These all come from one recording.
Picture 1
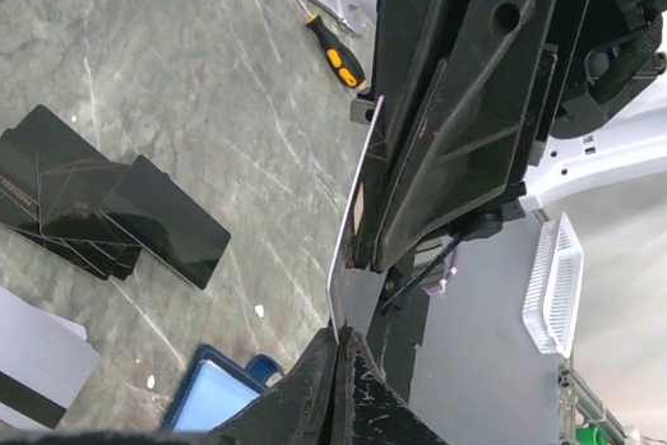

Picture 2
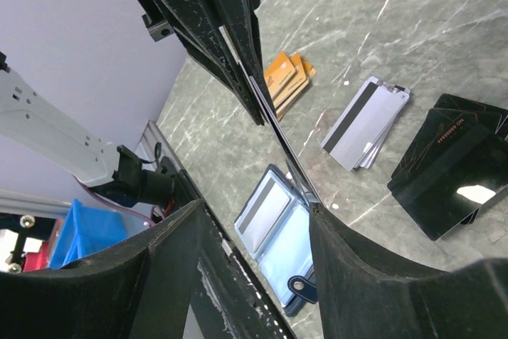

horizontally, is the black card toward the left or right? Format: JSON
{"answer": "right"}
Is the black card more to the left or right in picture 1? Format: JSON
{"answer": "left"}
